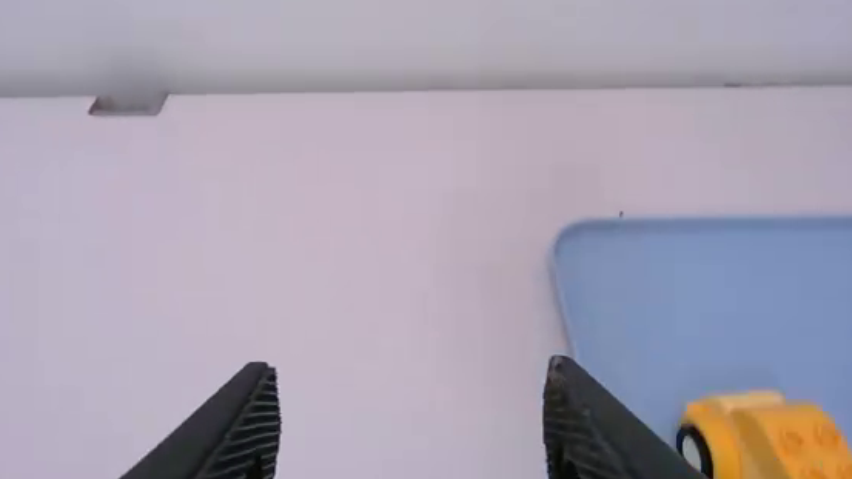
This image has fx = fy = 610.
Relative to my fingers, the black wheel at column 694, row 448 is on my right.
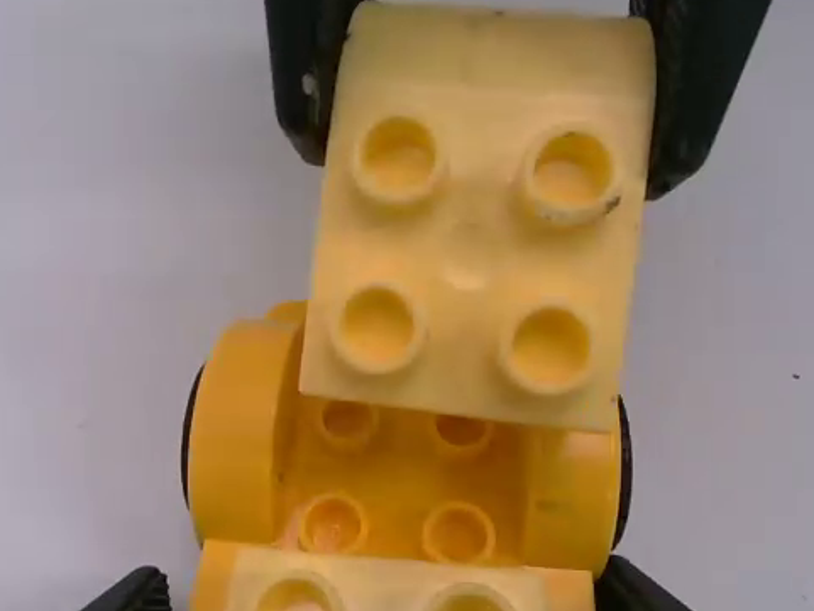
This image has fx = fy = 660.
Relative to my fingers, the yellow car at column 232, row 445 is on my left.
